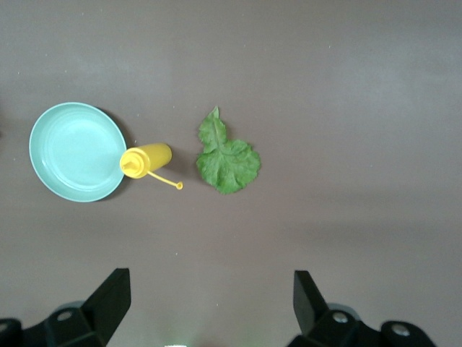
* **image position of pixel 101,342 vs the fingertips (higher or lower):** Lower.
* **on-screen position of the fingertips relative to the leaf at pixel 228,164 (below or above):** Below.
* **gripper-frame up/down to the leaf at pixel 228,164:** 0.03 m up.
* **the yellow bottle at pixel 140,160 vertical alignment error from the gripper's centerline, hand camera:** 0.05 m up.
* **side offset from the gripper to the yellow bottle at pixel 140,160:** 0.13 m left.
